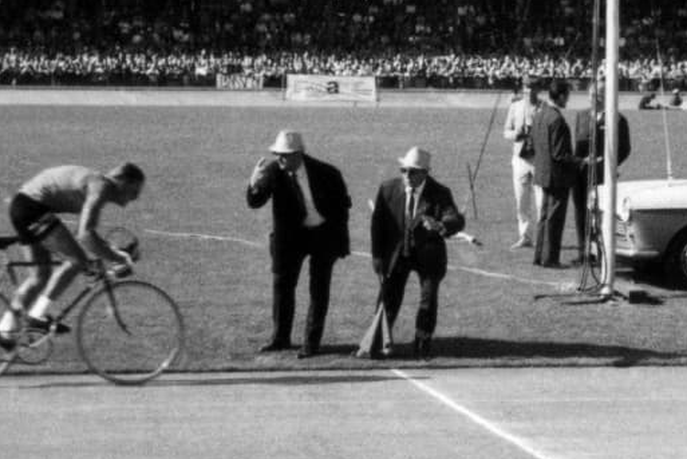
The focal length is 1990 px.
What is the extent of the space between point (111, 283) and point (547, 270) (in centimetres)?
802

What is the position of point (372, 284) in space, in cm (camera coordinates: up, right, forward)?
(-57, 31, 2075)

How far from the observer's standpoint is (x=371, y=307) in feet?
61.7

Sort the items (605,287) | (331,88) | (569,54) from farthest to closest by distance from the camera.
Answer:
(569,54), (331,88), (605,287)

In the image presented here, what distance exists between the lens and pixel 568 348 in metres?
16.4

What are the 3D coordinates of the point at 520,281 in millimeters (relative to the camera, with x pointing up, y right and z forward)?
(-547, 1852, 20782)

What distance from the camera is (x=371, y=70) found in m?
74.8

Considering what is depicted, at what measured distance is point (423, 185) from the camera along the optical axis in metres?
16.3

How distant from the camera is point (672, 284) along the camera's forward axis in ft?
65.8

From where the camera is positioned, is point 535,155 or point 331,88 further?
point 331,88

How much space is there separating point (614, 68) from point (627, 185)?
2969 mm

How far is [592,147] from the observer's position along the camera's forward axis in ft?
67.8

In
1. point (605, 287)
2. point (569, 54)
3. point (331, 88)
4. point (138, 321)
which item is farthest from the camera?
point (569, 54)

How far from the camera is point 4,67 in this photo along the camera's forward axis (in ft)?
238

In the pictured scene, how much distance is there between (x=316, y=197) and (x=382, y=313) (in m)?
1.12

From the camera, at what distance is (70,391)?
566 inches

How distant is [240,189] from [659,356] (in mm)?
16532

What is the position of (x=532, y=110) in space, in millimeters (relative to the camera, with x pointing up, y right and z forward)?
(1374, 2174, 22852)

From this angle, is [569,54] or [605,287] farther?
[569,54]

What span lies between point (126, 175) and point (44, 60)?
198 feet

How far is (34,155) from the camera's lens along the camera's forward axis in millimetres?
37980

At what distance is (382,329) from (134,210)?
12573 millimetres
